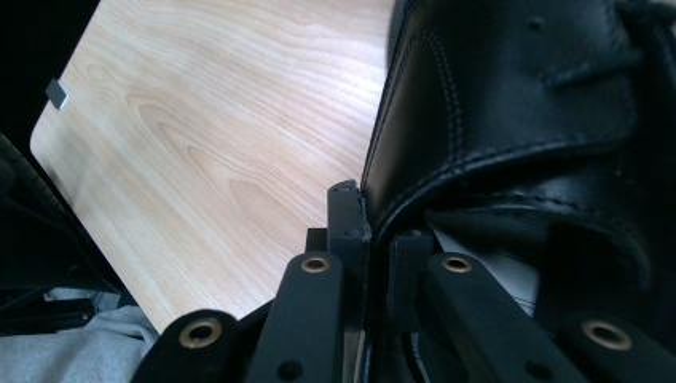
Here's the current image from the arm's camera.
Input: How far would I have to move to get from pixel (31, 275) to pixel (83, 146) in a straight line? I need it in cm. Just the number.
Output: 15.8
Input: Pixel (504, 160): more than 20 centimetres from the lens or not?
Output: no
Input: Say how far pixel (273, 27) is from pixel (113, 66). I need it in cm. Just the number.
Output: 20.9
Input: Find the distance between pixel (365, 83) and the camera. I need it in cm. Just the number.
Output: 22.1
Input: How far is pixel (310, 214) from me, looking through this camera? I need it in cm. Just the number.
Output: 22.1
